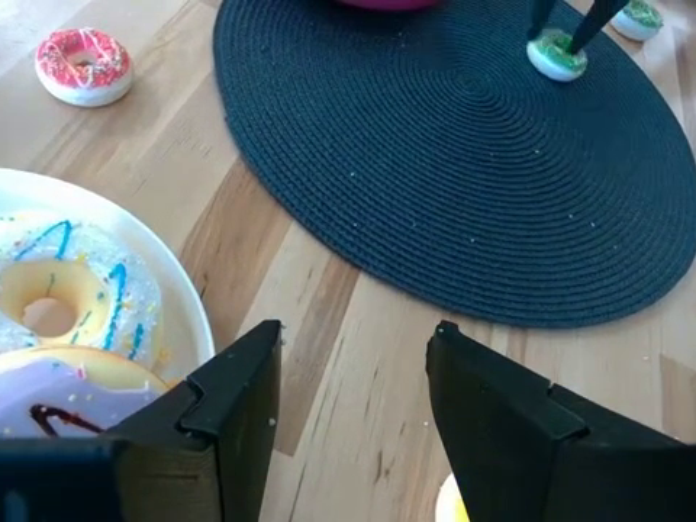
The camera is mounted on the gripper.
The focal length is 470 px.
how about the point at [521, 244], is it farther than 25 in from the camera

no

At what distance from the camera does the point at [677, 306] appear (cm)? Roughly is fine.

32 cm

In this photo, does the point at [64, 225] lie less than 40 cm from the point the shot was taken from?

yes

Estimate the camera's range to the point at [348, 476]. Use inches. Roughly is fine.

8 in

